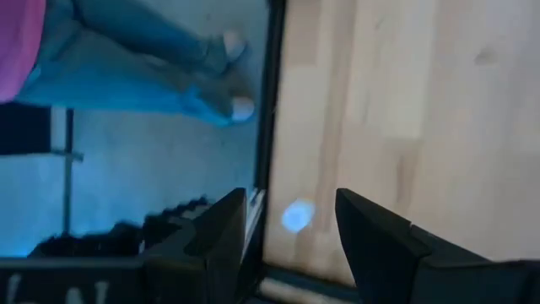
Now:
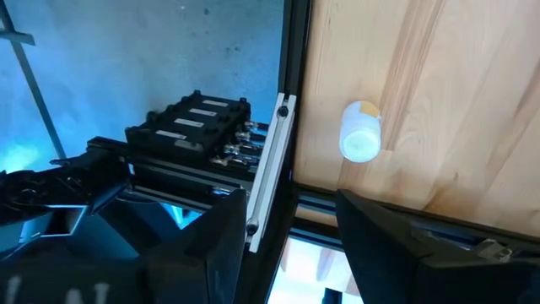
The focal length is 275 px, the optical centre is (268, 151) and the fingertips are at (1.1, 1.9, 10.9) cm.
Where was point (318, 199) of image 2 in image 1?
[281, 274]
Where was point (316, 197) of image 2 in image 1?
[280, 272]
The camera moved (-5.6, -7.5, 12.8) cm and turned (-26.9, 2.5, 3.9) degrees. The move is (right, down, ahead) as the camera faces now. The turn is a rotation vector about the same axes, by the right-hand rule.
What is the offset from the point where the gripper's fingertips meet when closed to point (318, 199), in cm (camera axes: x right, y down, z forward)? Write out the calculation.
Match in image 1: (281, 274)
Lens distortion: small
Corrected for the turn = (281, 274) rotated by (26.9, -2.5, -3.9) degrees = (272, 137)
Disparity in y = 137 - 199 = -62 px
Pixels from centre = 137 - 151 = -14 px
Depth = (focal length × move down - pixels from centre × move ahead) / disparity = (275 × (-7.5) - (-14) × 12.8) / (-62) = (-2062.5 - (-179.2)) / (-62) = -1883.3 / (-62) = 30.4 cm
Right of the camera = (x - centre x) × depth / focal length = (318 - 268) × 30.4 / 275 = 5.5 cm
Down from the camera = (y - centre y) × depth / focal length = (199 - 151) × 30.4 / 275 = 5.3 cm
From the fingertips = (right, down, depth) - fingertips = (5.5, 5.3, 30.4) - (1.1, 1.9, 10.9) = (4.4, 3.4, 19.5) cm
Would closing now pinch that exact spot? no
